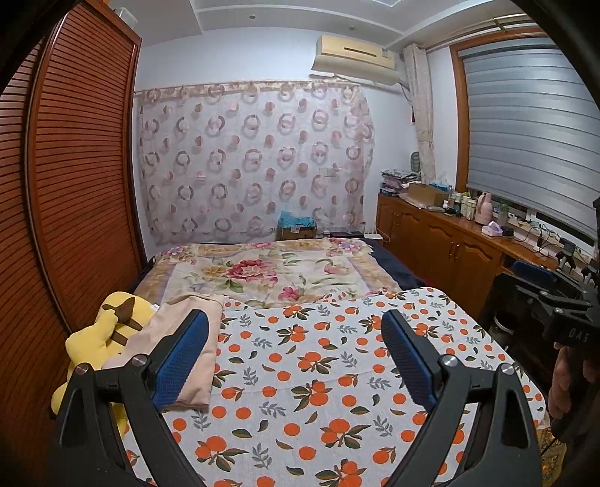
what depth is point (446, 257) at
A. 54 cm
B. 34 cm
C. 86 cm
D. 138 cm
D. 138 cm
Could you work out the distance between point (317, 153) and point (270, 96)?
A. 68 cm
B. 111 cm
A. 68 cm
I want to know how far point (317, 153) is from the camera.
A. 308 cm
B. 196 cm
B. 196 cm
